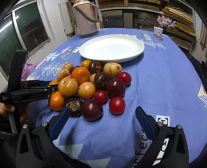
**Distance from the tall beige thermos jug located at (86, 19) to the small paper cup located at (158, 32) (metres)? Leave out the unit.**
0.505

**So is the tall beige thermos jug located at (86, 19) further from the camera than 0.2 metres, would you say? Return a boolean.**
True

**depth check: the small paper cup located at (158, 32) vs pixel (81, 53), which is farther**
small paper cup located at (158, 32)

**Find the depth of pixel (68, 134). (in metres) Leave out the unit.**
0.121

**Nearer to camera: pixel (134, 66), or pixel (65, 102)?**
pixel (65, 102)

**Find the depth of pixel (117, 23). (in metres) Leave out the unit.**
1.114

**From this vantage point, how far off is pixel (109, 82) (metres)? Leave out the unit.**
0.154

